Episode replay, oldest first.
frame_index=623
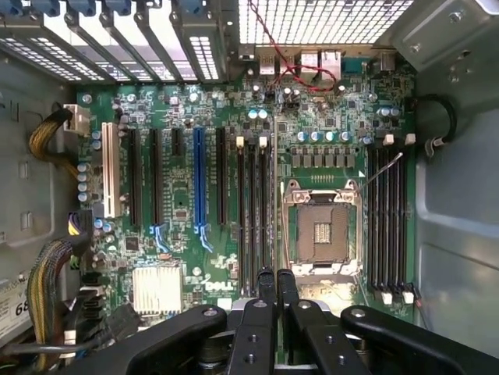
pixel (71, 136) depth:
28.3 centimeters
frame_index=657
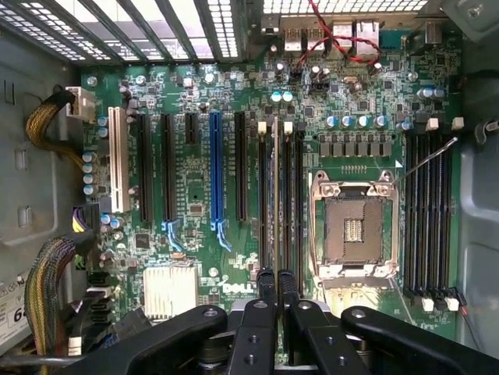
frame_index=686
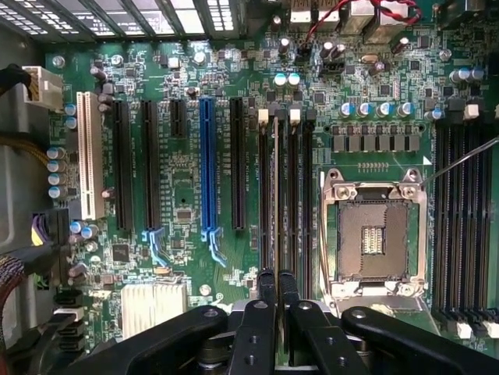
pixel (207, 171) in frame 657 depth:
26.3 centimeters
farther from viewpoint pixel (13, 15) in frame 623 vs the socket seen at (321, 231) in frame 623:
The socket seen at (321, 231) in frame 623
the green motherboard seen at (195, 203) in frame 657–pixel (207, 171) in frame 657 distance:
2.9 centimeters
